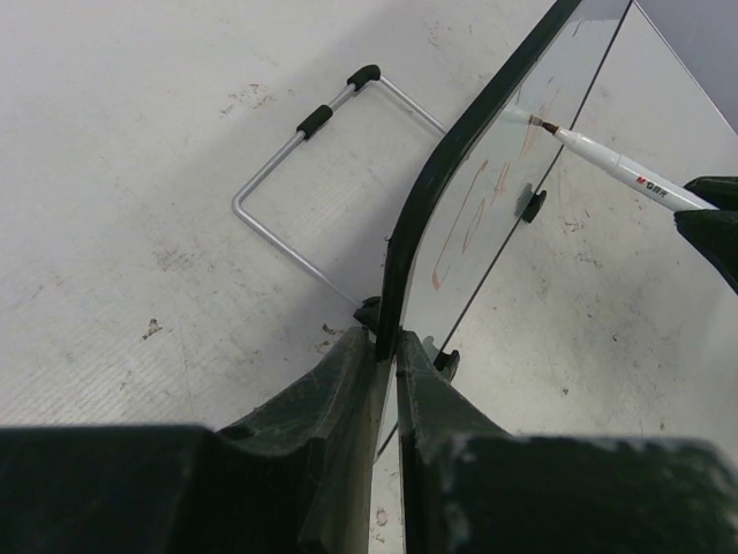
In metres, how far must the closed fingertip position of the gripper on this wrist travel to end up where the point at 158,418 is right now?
0.153

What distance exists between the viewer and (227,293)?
0.916ft

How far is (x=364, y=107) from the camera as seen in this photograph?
14.13 inches

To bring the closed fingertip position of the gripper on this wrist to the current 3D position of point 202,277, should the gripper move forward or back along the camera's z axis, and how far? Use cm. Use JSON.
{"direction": "forward", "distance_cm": 12.7}

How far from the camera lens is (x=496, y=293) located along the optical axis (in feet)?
1.184

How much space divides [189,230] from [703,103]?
25.00 inches

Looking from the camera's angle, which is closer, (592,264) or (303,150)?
(303,150)

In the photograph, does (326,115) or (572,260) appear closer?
(326,115)

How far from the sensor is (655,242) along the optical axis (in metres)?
0.465

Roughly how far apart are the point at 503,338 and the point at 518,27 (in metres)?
0.311

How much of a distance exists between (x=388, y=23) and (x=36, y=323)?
0.319 meters

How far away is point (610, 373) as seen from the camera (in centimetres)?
38.8

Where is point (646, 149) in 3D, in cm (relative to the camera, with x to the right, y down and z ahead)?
(29.2, -13.4, 50.6)

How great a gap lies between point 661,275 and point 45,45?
49.9cm

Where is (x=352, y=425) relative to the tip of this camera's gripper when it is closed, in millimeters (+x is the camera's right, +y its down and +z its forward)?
(-7, 6, -66)

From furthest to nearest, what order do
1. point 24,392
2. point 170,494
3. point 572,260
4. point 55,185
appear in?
point 572,260, point 55,185, point 24,392, point 170,494

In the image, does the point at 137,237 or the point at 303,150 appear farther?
the point at 303,150

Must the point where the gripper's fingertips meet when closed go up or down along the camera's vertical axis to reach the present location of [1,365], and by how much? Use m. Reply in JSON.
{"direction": "down", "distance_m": 0.020}

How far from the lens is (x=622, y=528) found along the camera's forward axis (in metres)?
0.029

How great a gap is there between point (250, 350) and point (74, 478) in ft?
0.812

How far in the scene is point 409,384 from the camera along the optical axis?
0.096 m

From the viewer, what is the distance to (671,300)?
0.450 metres

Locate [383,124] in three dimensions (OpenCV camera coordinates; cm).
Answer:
(1.1, -11.0, 36.2)

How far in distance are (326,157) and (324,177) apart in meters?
0.015

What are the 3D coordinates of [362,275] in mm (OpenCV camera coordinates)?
(-3, -1, 318)

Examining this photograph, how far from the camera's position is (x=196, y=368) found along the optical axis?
261mm

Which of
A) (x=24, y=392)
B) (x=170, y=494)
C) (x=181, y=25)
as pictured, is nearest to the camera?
(x=170, y=494)
